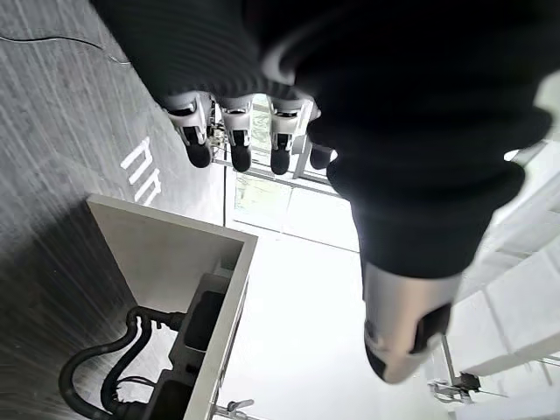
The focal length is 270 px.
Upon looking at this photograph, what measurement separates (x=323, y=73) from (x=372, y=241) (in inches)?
1.63

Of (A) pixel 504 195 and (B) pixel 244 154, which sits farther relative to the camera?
(B) pixel 244 154

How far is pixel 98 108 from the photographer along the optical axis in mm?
1016

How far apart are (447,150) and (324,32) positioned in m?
0.035

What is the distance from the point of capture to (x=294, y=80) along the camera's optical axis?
0.229 ft

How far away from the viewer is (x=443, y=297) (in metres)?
0.068

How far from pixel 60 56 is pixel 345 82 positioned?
1.125 meters

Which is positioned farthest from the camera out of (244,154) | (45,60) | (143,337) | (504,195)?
(143,337)

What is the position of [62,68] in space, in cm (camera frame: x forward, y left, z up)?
(82.5, 68.0, 49.2)

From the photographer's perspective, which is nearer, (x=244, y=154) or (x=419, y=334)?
(x=419, y=334)

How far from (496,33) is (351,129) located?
0.028m

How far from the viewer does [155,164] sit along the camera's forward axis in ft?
5.131

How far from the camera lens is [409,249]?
64 millimetres

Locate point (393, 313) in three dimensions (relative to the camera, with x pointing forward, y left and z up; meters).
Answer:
(0.074, -0.030, -0.023)

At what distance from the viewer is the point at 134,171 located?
1369 mm

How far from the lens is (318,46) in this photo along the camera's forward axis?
59mm

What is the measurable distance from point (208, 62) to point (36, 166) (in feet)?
3.439

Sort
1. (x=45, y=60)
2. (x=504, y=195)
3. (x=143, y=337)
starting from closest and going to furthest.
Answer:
(x=504, y=195) < (x=45, y=60) < (x=143, y=337)

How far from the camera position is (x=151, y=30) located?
6.6 cm

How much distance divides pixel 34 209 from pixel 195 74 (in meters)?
1.072

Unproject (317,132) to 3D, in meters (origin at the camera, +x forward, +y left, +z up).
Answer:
(0.070, -0.009, 0.025)

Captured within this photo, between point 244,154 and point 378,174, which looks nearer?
point 378,174

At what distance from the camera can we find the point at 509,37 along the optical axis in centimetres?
4.3
